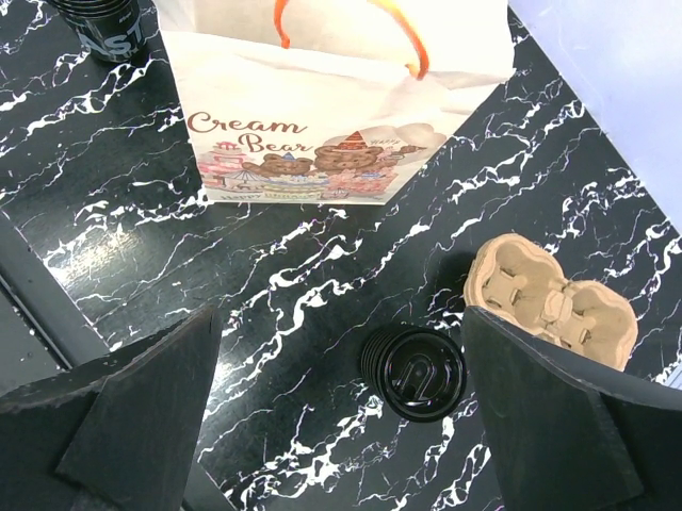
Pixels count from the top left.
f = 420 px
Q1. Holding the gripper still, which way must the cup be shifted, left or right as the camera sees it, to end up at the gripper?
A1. Right

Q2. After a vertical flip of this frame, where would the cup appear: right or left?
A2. Left

